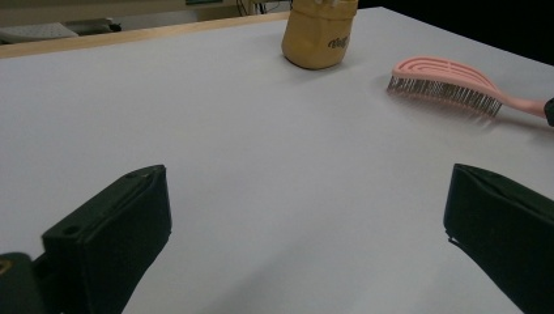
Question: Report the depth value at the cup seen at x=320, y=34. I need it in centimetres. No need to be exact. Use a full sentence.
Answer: The camera is separated from the cup seen at x=320, y=34 by 32cm.

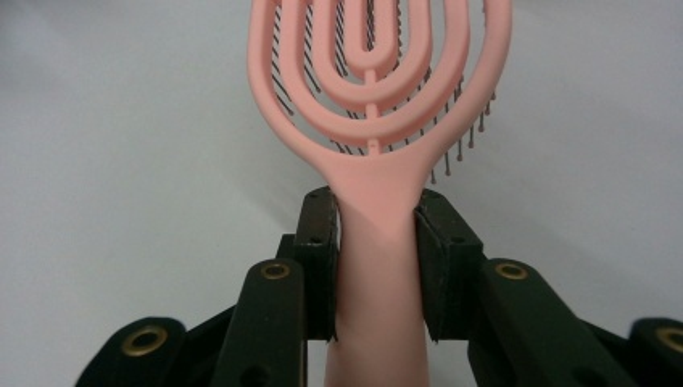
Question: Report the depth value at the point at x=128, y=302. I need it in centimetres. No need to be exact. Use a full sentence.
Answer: The camera is separated from the point at x=128, y=302 by 15cm.

